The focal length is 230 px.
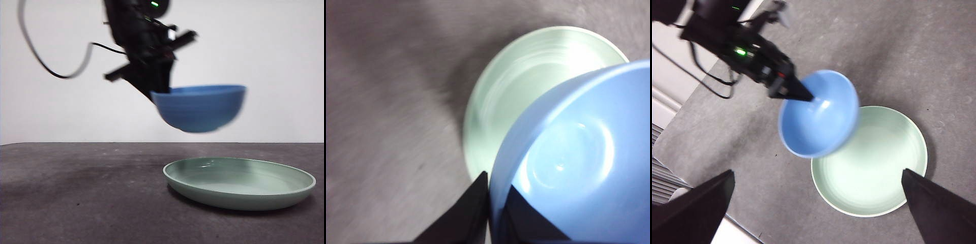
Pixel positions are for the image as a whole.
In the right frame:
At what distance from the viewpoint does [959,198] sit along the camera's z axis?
8.8 centimetres

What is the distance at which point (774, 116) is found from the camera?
0.576 metres

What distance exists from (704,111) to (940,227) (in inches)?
29.64

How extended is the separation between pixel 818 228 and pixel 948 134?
267mm

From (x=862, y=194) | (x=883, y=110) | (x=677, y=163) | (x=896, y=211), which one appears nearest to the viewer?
(x=896, y=211)

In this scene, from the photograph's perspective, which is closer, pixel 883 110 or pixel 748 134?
pixel 883 110

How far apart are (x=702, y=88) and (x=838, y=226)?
0.678 meters

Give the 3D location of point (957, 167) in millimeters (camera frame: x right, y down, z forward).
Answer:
(211, 71, 348)

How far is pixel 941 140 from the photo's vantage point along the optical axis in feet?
1.238

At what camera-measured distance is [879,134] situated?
0.428 meters

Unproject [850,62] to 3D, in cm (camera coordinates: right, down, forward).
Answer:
(8.0, -14.3, 55.8)

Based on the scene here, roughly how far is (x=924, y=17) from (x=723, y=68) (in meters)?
0.649

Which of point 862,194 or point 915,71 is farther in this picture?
point 915,71

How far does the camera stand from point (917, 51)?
1.608 feet

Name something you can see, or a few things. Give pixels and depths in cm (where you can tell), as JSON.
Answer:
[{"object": "white floor strip", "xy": [667, 111]}, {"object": "plate", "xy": [874, 167], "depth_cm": 39.5}, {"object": "bowl", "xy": [818, 114], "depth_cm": 40.5}]

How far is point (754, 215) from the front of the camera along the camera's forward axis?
0.457 metres

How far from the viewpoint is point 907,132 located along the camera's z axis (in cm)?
39.3

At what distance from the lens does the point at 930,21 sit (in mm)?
516
